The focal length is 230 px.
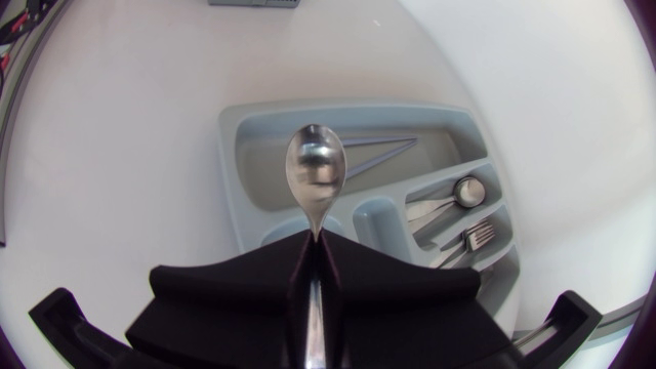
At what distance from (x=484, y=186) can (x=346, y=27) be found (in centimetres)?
34.5

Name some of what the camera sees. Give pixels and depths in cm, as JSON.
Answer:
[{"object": "fork", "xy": [474, 238], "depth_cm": 26.4}, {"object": "spoon", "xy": [315, 168], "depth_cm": 10.3}, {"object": "organizer", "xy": [246, 154], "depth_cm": 18.5}]

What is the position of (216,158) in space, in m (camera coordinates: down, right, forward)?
(-0.011, -0.081, 0.174)

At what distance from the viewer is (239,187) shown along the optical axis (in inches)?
5.60

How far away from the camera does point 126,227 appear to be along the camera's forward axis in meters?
0.123

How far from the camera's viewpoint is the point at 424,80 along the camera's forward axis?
1.289 ft

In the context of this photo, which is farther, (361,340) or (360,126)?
(360,126)

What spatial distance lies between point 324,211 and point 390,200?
0.286 ft

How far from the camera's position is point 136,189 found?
0.136m

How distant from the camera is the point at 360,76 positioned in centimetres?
29.8

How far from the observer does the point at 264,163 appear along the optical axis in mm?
190

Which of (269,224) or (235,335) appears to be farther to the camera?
(269,224)

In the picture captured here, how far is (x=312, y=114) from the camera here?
187 mm

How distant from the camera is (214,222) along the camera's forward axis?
0.156 metres

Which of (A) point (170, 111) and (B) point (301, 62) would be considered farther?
(B) point (301, 62)

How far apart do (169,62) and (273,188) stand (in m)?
0.170

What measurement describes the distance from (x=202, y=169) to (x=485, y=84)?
659 millimetres

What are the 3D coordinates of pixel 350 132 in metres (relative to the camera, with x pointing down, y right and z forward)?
(-0.042, 0.033, 0.240)
